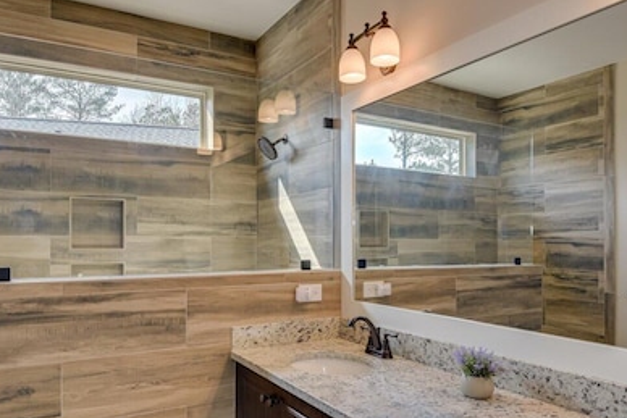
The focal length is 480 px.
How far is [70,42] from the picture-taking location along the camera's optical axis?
3.01 metres

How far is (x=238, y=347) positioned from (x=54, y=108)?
1.61 metres

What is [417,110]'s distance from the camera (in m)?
2.14

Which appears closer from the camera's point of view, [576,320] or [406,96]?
[576,320]

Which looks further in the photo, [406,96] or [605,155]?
[406,96]

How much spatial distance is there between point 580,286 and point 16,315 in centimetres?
200

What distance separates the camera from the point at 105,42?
3103 mm

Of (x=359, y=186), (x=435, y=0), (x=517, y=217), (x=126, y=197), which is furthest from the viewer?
(x=126, y=197)

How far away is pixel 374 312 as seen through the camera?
2307 millimetres

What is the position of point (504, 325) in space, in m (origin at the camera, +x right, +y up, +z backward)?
(0.67, -0.41, -1.66)

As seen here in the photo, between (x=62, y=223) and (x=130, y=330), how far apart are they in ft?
3.39

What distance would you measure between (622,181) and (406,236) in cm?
100

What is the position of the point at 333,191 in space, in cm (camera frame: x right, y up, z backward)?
(11, 9, -264)

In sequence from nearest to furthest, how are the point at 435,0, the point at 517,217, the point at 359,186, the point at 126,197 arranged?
the point at 517,217 < the point at 435,0 < the point at 359,186 < the point at 126,197

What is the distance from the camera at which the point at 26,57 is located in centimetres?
246

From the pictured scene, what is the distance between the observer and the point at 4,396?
1.82m

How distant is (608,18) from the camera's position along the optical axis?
4.53ft

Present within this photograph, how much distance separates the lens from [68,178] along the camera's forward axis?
2.75 m

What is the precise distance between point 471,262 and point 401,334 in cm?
46

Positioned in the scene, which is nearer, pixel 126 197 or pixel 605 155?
pixel 605 155

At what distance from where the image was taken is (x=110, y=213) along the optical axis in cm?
296

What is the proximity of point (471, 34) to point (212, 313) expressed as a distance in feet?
5.17

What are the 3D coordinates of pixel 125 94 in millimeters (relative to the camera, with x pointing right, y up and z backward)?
(-1088, 657, -2869)
